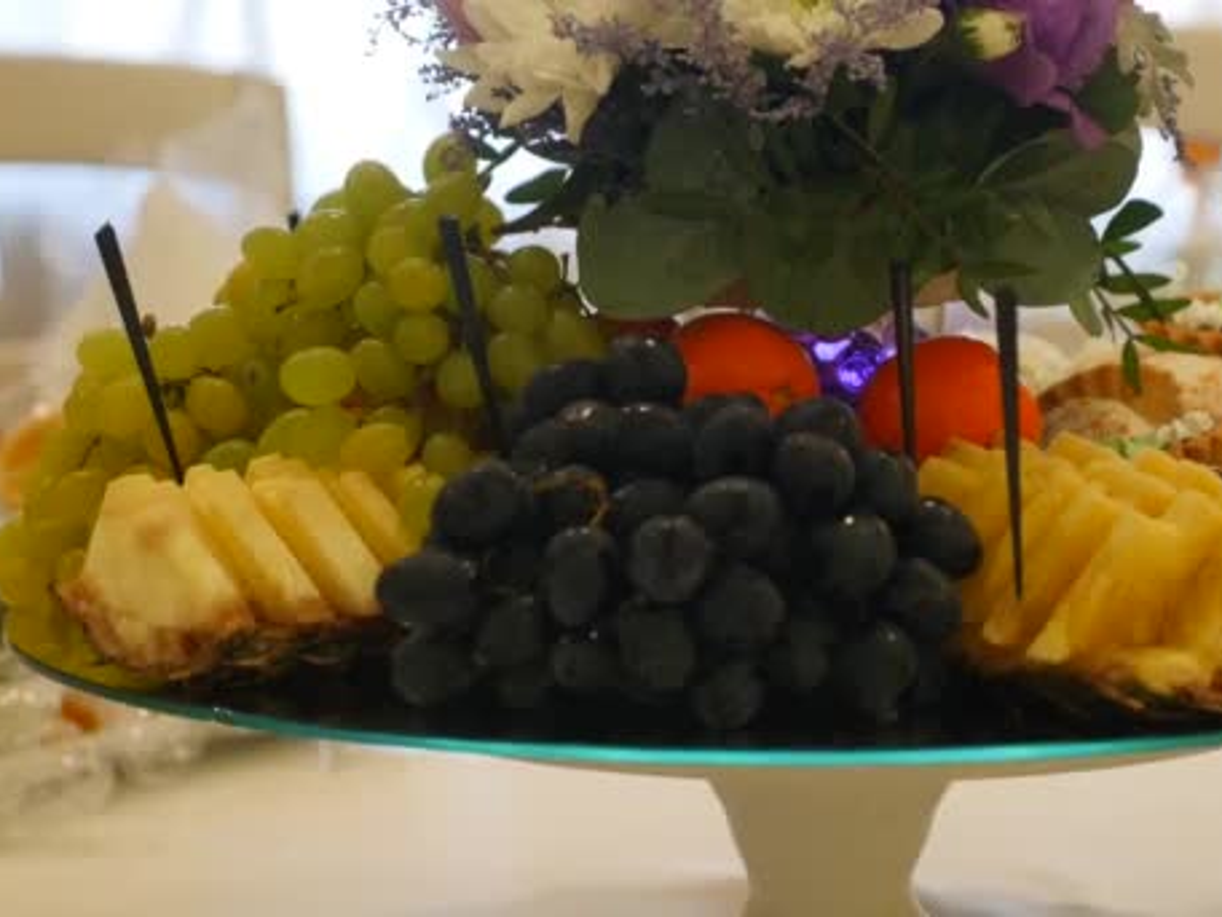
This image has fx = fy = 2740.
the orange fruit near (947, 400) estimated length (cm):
5.4
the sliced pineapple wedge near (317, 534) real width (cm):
1.9
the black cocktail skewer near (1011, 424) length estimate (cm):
8.6
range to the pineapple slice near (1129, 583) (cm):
76.5
